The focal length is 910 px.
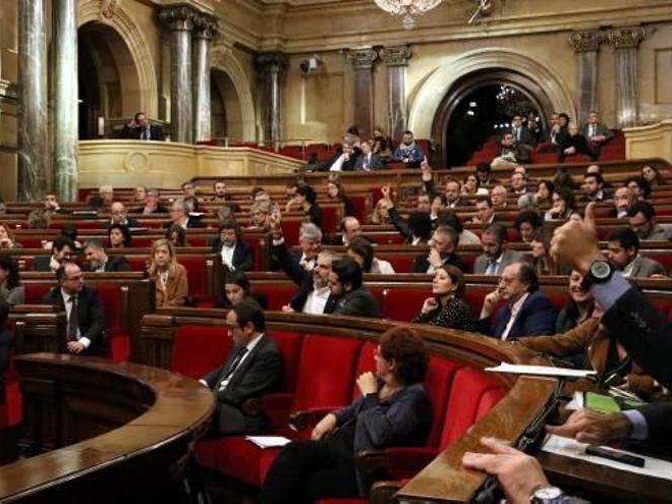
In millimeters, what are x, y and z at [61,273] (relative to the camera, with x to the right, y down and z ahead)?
(-1738, 136, 5673)

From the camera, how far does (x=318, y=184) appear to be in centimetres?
1328

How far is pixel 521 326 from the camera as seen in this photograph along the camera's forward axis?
4103mm

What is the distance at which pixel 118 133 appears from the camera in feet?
50.7

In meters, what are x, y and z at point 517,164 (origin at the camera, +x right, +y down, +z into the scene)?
(2.61, -1.26, 13.20)

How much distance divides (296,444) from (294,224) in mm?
5714

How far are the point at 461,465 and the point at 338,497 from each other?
5.20 feet

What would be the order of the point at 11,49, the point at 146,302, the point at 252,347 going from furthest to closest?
1. the point at 11,49
2. the point at 146,302
3. the point at 252,347

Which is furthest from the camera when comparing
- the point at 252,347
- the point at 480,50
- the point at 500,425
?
the point at 480,50

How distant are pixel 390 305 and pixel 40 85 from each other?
8.46 metres

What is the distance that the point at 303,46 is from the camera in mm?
20192

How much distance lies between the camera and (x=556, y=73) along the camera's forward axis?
18.6m

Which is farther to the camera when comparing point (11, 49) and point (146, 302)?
point (11, 49)

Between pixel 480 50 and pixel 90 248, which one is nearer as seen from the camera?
pixel 90 248

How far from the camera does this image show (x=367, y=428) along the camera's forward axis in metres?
3.03

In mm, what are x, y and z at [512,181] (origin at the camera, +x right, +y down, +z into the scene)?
(1921, -765, 9987)

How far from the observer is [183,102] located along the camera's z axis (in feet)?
54.9

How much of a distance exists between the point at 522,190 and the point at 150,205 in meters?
4.16

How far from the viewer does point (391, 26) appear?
770 inches

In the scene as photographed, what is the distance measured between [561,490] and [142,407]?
1813 mm

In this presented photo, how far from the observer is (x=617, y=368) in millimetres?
3128

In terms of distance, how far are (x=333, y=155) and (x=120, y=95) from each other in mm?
4190

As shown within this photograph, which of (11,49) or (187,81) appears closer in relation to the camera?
(11,49)
